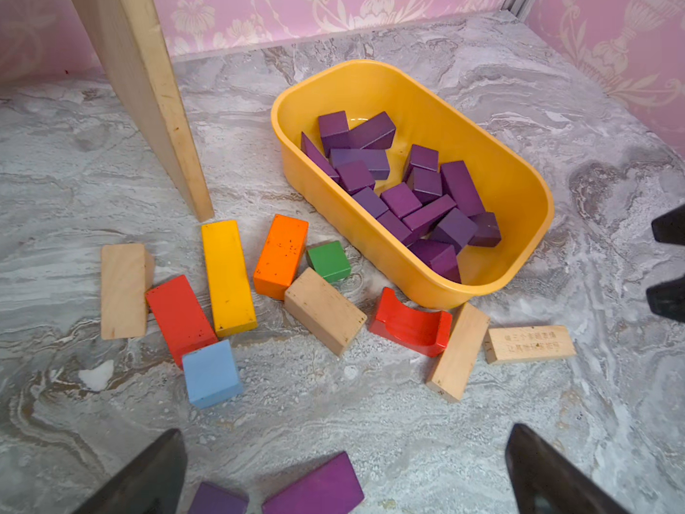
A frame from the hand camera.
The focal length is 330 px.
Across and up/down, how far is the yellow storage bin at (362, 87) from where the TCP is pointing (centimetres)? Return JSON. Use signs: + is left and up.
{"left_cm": -1.6, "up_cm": 8.0}
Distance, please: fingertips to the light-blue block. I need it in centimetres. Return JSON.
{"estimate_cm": 14.7}
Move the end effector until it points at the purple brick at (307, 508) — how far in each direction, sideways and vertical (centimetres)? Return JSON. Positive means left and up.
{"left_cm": 2.4, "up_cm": -12.5}
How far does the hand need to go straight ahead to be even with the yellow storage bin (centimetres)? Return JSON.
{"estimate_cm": 33.2}
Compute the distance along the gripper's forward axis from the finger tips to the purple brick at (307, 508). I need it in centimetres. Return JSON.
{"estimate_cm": 4.7}
